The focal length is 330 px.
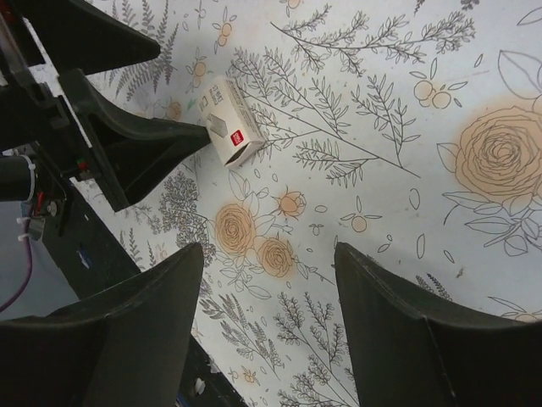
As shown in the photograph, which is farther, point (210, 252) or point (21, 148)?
point (21, 148)

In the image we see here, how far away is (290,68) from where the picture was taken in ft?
0.690

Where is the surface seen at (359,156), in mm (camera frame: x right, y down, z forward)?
(50, -29, 187)

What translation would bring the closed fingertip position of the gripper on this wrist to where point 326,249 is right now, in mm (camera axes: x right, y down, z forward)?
(35, 7, 54)

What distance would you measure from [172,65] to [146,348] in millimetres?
254

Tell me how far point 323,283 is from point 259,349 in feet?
0.255

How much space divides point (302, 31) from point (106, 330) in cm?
19.9

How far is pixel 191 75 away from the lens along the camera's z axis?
0.265 m

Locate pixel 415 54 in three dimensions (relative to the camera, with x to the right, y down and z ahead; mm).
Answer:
(73, -77, 167)

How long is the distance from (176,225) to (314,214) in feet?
0.448

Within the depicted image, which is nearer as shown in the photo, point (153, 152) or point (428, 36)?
point (428, 36)

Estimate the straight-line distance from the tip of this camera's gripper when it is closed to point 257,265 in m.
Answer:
0.090

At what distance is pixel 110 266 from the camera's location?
0.364 metres

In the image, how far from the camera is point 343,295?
13.5 centimetres

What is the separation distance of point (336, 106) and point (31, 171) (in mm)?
433

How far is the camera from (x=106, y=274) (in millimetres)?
369

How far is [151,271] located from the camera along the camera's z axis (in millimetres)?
105

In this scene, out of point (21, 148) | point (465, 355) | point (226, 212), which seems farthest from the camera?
point (21, 148)

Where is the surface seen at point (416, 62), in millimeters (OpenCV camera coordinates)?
(73, -73, 166)

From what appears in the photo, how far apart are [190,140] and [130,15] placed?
0.178 m

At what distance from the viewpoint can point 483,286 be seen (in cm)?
15.5

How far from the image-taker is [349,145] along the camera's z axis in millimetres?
190

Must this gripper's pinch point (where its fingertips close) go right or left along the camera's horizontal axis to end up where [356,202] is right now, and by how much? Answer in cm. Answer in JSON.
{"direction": "right", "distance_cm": 5.0}

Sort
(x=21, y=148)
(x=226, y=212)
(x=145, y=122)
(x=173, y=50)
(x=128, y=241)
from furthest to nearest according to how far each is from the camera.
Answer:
(x=21, y=148) > (x=128, y=241) > (x=173, y=50) > (x=226, y=212) > (x=145, y=122)

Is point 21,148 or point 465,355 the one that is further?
point 21,148

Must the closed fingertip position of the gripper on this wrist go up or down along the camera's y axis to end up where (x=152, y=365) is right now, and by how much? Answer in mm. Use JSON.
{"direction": "down", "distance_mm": 24}

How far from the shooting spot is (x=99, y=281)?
0.379 m
